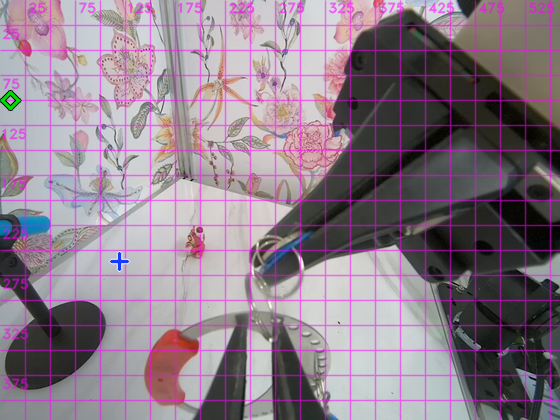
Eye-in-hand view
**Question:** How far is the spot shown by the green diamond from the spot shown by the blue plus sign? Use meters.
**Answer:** 0.315

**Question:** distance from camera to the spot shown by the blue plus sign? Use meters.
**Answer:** 0.455

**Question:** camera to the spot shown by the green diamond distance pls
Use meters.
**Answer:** 0.349

